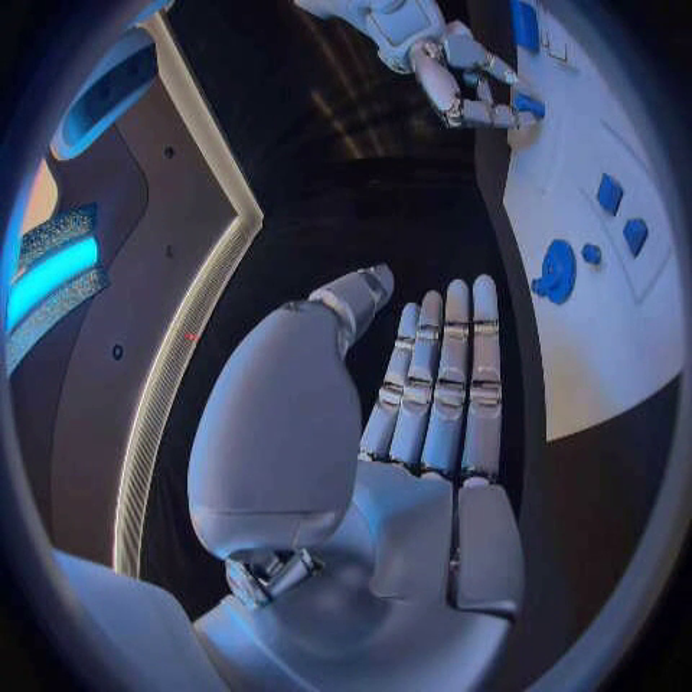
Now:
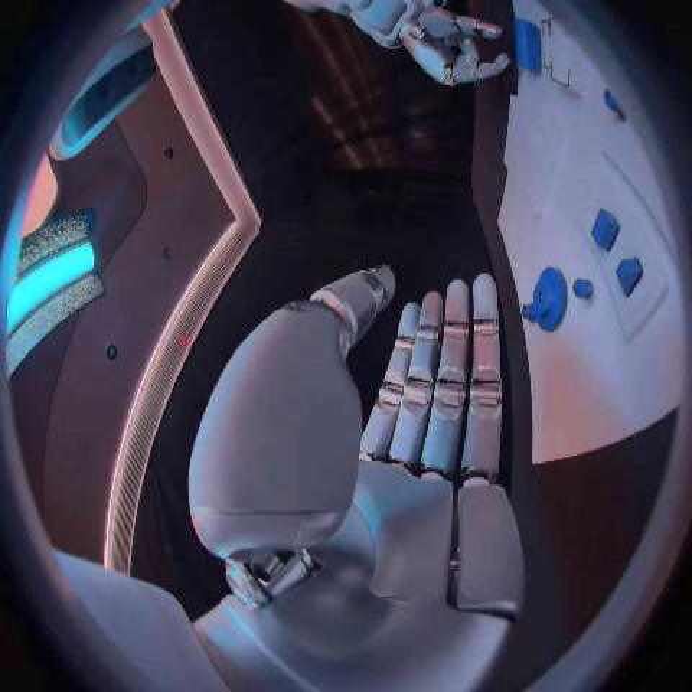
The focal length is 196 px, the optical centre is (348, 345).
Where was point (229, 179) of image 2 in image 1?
[230, 176]
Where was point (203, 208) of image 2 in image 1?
[205, 206]
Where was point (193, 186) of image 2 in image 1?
[194, 185]
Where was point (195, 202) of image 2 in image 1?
[196, 200]
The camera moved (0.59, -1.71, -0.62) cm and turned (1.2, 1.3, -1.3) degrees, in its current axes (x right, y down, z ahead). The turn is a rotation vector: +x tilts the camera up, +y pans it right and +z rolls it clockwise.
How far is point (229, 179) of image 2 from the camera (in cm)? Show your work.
Match in image 1: (230, 176)
Lens distortion: too large to triangulate
Estimated depth ≈ 131.6 cm
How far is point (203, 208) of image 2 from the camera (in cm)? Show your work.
Match in image 1: (205, 206)
Lens distortion: too large to triangulate
Estimated depth ≈ 118.7 cm
